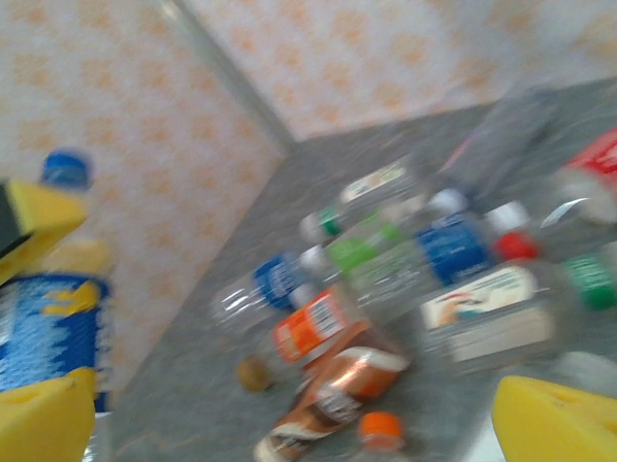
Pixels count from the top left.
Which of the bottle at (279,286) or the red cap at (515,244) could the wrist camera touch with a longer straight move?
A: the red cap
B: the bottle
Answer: B
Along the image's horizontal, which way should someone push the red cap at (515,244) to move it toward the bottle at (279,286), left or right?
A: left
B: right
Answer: A
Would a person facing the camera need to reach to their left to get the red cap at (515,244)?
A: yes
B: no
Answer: A
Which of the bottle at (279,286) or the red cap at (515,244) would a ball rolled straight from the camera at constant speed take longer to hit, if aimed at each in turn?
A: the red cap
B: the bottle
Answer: B
